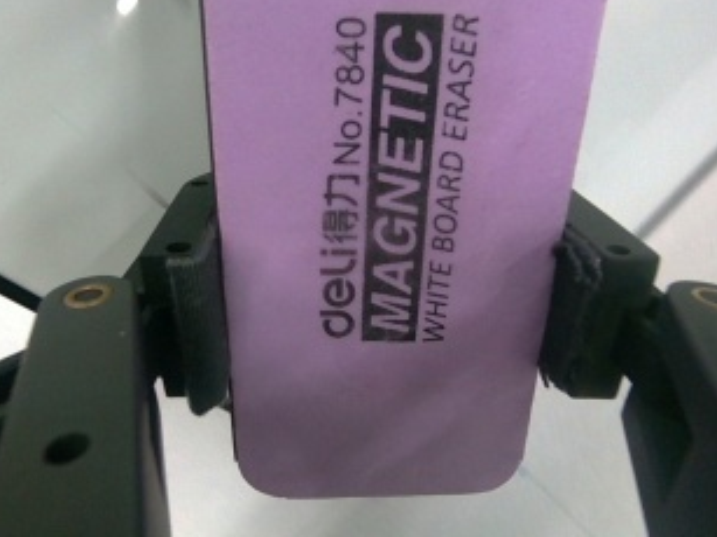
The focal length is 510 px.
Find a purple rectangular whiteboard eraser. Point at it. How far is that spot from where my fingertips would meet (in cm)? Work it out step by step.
Where the fingertips would meet: at (361, 235), depth: about 10.8 cm
Purple rectangular whiteboard eraser: at (398, 85), depth: about 7.9 cm
Ahead = object depth - fingertip depth = 7.9 - 10.8 = -2.9 cm
Right of the fingertips: about 0.4 cm
Down from the fingertips: about -2.2 cm
Distance = sqrt(ahead^2 + right^2 + down^2) = sqrt((-2.9)^2 + 0.4^2 + (-2.2)^2) = 3.7 cm
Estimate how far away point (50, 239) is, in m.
0.236
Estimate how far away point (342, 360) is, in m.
0.095
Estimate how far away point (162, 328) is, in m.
0.083
